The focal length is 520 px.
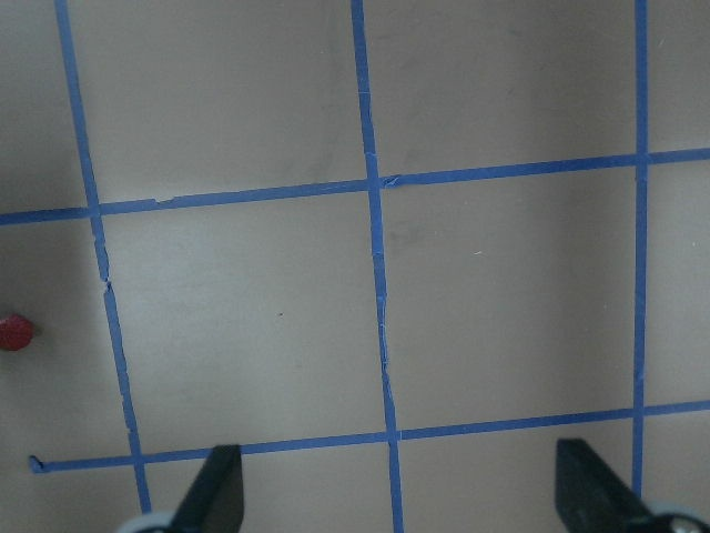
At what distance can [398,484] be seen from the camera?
19.75 inches

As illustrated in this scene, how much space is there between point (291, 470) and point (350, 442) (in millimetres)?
63

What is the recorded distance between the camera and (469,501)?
50.7 cm

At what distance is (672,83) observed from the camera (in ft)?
1.456

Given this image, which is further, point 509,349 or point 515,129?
point 509,349

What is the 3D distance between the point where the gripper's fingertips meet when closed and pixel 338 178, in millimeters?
322

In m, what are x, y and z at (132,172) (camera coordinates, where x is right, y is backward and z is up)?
(-0.194, -0.445, 0.083)

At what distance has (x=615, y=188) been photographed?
458mm

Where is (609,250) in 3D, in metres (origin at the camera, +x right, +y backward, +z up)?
(0.230, -0.468, 0.016)

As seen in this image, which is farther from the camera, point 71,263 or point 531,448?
point 531,448

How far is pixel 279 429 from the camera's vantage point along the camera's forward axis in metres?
0.488

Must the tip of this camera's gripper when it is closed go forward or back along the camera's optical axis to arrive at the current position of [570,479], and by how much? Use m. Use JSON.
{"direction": "back", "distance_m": 0.026}

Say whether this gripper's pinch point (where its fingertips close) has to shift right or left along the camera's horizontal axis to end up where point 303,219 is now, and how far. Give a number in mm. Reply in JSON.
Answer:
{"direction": "left", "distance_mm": 59}

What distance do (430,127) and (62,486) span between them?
1.579ft

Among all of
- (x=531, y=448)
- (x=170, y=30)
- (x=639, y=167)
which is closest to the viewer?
(x=170, y=30)

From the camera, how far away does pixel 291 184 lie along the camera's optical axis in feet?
1.479

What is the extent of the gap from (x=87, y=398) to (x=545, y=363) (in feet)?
1.407

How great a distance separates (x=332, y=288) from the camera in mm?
467

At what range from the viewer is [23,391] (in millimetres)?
475

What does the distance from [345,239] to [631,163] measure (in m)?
0.262

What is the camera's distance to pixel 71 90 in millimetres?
433

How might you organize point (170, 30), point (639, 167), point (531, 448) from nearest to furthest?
point (170, 30)
point (639, 167)
point (531, 448)

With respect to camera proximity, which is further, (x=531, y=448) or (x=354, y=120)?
(x=531, y=448)

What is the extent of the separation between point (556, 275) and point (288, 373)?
10.31 inches

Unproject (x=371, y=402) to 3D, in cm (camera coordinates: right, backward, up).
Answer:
(1.4, -48.6, -12.6)

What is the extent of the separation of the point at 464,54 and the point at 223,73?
20.4 centimetres

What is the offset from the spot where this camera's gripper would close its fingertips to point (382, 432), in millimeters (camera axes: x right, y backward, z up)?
(12, -331, -99)
